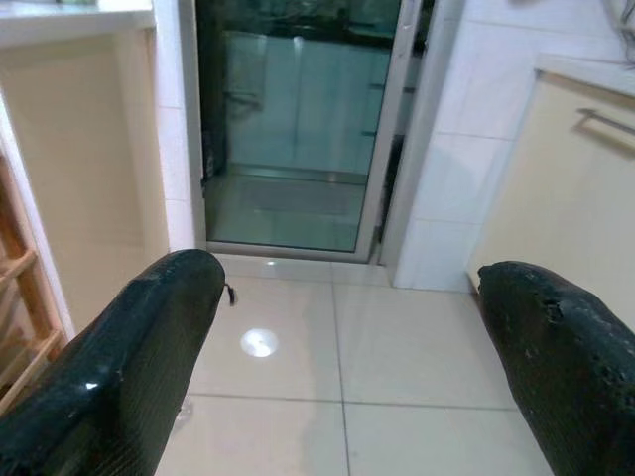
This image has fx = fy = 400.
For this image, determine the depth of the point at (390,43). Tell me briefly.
In camera coordinates, the point at (390,43) has a depth of 109.1 centimetres.
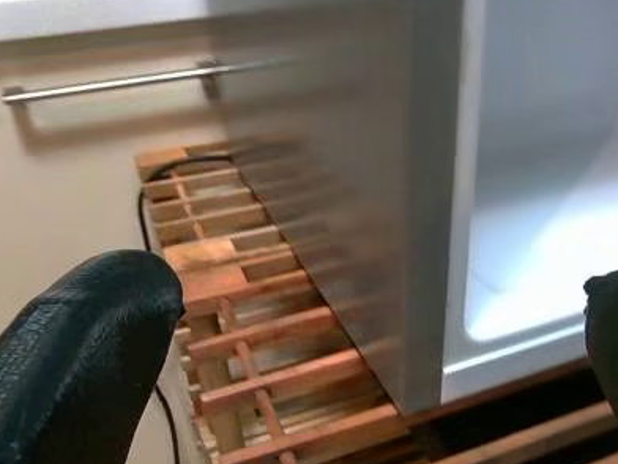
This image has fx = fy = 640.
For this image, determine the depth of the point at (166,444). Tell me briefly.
In camera coordinates, the point at (166,444) has a depth of 83.3 centimetres.
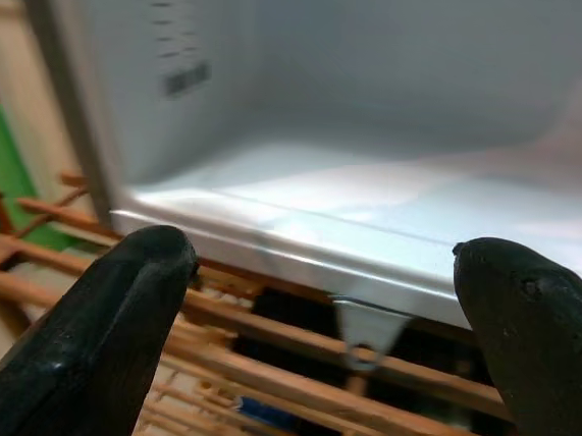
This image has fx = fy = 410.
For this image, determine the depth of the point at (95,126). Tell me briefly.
In camera coordinates, the point at (95,126) has a depth of 23.7 centimetres.
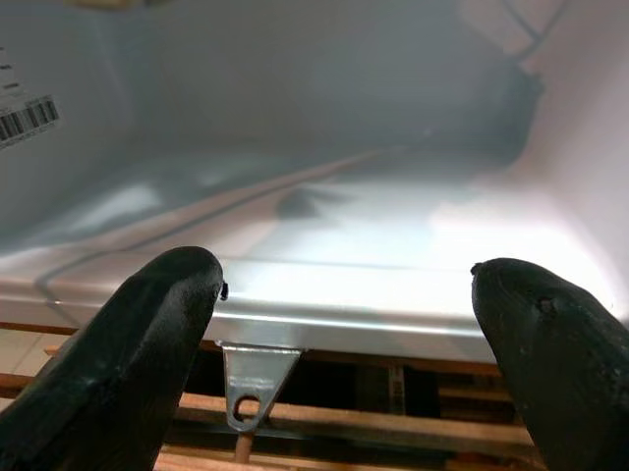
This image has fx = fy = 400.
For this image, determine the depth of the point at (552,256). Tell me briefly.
In camera coordinates, the point at (552,256) has a depth of 21.8 centimetres.
